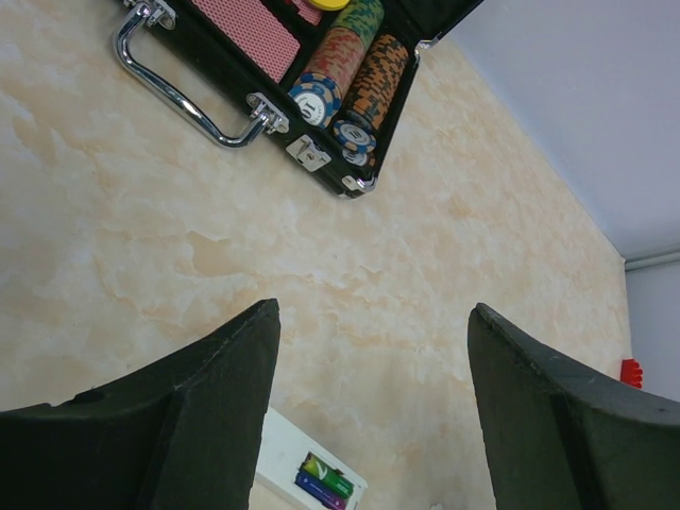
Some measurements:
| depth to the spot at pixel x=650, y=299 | 88.6 centimeters. |
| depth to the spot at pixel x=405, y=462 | 37.2 centimeters. |
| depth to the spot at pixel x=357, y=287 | 38.6 centimeters. |
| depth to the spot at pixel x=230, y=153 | 33.5 centimeters. |
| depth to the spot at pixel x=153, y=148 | 29.8 centimeters. |
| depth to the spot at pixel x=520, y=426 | 9.3 centimeters. |
